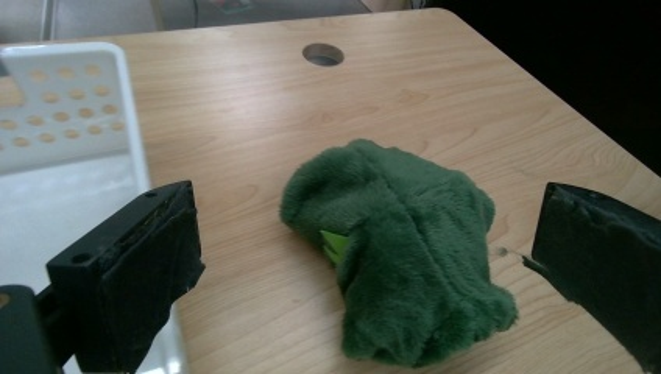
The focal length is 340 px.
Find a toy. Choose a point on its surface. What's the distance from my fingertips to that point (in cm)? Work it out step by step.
Where the fingertips would meet: at (359, 209), depth ≈ 11.4 cm
Toy: at (398, 250), depth ≈ 17.1 cm
Ahead = object depth - fingertip depth = 17.1 - 11.4 = 5.7 cm
Right of the fingertips ≈ 2.4 cm
Down from the fingertips ≈ 2.4 cm
Distance = sqrt(ahead^2 + right^2 + down^2) = sqrt(5.7^2 + 2.4^2 + 2.4^2) = 6.6 cm
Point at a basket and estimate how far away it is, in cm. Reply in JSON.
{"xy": [70, 100], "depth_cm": 22.7}
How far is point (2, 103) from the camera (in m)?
0.216
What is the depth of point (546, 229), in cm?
8.4
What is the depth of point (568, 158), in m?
0.341
